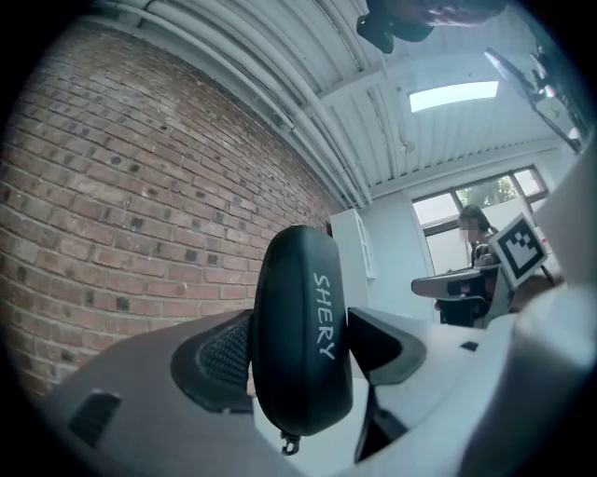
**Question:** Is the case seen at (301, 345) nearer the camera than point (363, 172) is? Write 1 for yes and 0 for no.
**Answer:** 1

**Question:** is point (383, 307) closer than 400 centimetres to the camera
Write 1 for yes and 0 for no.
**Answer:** 1

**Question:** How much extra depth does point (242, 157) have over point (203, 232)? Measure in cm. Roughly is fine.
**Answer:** 24 centimetres farther.

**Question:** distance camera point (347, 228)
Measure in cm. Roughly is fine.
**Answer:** 126 centimetres.

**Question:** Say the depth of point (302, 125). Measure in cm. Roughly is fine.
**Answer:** It's roughly 103 centimetres from the lens.

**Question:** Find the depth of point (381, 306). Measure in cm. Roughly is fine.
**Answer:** That's 182 centimetres.

